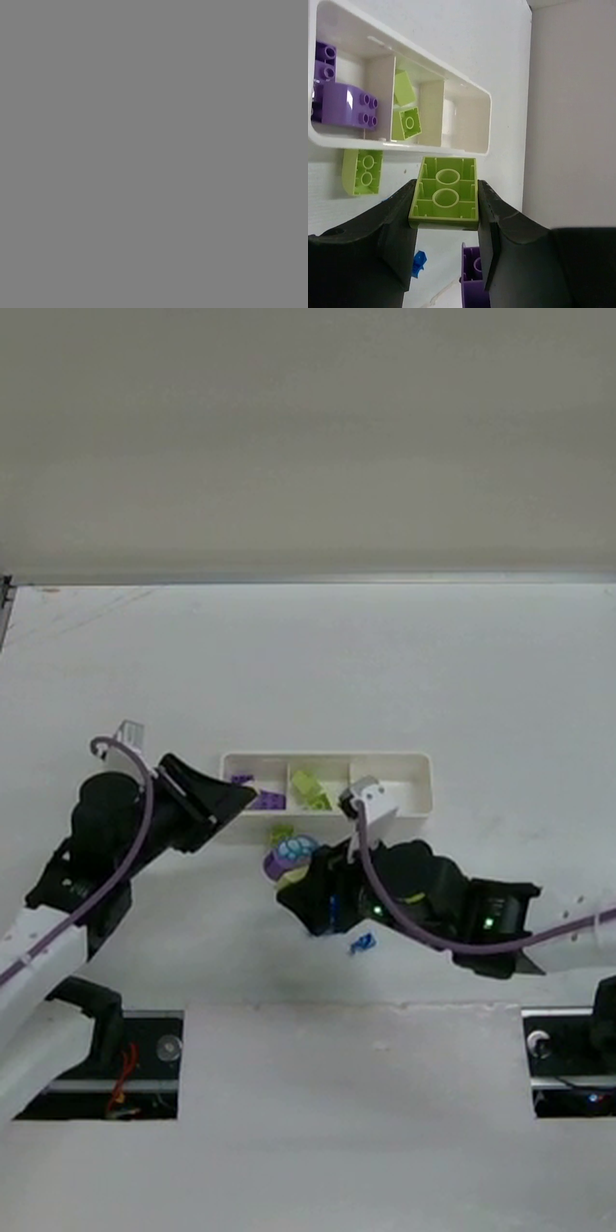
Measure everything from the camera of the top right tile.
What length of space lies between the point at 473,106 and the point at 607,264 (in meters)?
0.382

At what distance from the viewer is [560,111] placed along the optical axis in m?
0.793

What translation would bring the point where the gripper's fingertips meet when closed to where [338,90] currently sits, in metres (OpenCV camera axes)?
(-0.089, -0.067, 0.042)

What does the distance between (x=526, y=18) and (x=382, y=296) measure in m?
0.851

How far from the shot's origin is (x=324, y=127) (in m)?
0.209

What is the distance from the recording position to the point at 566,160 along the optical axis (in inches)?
30.76

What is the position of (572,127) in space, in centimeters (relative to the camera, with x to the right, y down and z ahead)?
(34.2, -8.2, 77.3)

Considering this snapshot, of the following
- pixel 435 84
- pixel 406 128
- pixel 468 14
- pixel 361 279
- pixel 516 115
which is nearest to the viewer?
pixel 361 279

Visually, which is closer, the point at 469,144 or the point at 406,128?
the point at 406,128

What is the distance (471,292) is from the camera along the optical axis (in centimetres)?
16.7

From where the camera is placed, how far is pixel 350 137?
0.236 meters

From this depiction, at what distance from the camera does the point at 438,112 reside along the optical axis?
31.5 centimetres

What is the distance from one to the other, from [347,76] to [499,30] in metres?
0.439

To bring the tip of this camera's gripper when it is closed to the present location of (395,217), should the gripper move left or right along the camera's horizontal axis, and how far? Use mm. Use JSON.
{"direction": "left", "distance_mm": 17}

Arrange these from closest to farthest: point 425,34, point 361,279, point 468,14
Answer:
point 361,279 → point 425,34 → point 468,14

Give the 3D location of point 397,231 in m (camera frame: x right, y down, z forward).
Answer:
(-0.023, 0.027, 0.088)

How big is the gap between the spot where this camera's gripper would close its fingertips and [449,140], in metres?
0.255

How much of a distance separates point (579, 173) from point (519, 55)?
395 mm

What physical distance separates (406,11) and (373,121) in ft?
0.538

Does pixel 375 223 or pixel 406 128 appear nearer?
pixel 375 223

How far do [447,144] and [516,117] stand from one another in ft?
1.232

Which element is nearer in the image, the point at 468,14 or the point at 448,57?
the point at 448,57

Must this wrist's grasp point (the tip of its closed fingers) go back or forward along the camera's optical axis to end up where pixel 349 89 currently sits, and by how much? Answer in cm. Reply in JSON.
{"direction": "forward", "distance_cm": 4.6}

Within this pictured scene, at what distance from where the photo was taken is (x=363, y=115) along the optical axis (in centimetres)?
20.6

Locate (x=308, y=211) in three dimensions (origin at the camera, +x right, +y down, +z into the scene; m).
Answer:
(-0.132, 0.050, 0.213)

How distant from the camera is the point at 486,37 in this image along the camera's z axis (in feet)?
1.673

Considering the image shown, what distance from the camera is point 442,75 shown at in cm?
29.5
